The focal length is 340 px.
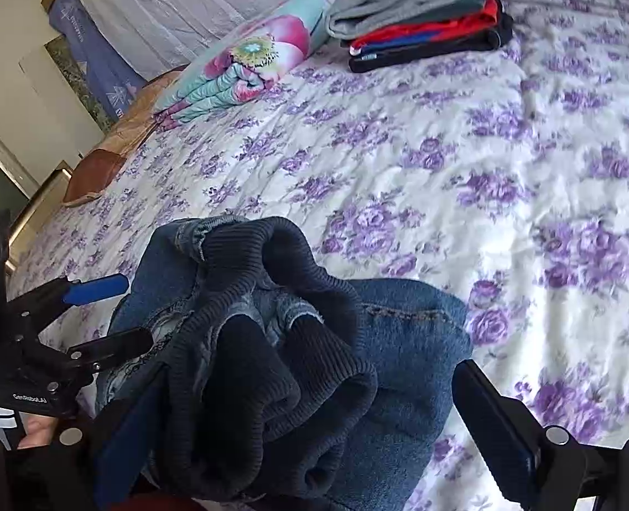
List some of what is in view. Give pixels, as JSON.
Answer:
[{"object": "dark ribbed waistband", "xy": [293, 379]}]

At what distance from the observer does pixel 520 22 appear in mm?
396

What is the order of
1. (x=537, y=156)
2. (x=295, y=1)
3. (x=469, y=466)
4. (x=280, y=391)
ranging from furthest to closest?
(x=295, y=1) > (x=537, y=156) > (x=469, y=466) > (x=280, y=391)

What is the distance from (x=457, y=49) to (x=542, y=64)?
0.437 feet

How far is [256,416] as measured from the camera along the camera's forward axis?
9.0cm

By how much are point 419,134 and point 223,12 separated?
948 millimetres

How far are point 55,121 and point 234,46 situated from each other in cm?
152.4

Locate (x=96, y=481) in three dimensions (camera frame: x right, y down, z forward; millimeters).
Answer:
(-48, 49, 51)

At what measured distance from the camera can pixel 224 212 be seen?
37.7cm

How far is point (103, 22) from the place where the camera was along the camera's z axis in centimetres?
89.9

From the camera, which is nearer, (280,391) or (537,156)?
(280,391)

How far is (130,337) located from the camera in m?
0.175

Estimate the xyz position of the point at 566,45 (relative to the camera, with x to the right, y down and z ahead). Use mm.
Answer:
(342, -294, 302)

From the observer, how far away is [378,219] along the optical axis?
252 mm

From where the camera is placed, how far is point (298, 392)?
0.100 m

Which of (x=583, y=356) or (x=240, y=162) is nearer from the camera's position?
(x=583, y=356)

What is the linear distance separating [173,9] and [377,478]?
1.279m

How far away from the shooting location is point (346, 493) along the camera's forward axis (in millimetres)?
102
